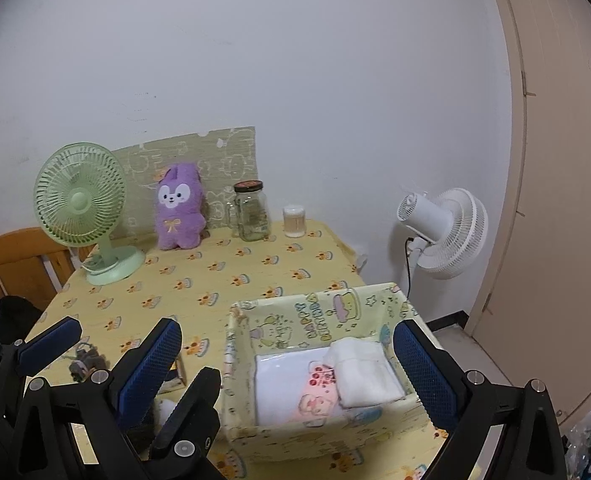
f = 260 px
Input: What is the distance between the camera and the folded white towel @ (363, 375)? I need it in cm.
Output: 24.2
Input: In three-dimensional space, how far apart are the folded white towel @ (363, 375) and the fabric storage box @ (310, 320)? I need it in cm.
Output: 8.9
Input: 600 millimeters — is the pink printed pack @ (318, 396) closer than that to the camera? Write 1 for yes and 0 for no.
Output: 1
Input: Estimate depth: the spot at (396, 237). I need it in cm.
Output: 88.0
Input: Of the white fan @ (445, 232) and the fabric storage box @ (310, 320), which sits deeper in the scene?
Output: white fan
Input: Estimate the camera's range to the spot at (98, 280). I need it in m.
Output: 0.475
